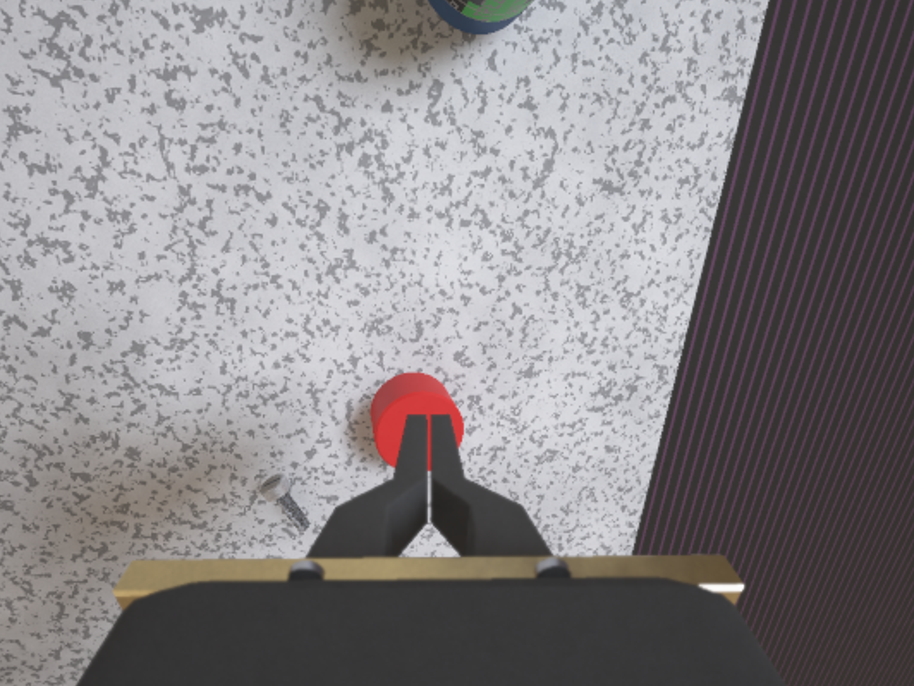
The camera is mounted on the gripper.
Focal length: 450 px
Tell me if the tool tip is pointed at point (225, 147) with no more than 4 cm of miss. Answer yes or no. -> No.
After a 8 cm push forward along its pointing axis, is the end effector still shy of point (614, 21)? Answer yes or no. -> Yes.
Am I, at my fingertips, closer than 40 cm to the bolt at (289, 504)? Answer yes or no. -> Yes.
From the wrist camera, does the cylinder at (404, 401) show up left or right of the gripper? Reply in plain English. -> Compared with the jaws, the cylinder at (404, 401) is off to the left.
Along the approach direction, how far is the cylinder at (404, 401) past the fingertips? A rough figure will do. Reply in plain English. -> Depth-wise, along the approach, the cylinder at (404, 401) lies in front of the fingers by 4 in.
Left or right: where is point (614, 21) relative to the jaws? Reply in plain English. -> To reach point (614, 21), the hand has to go right.
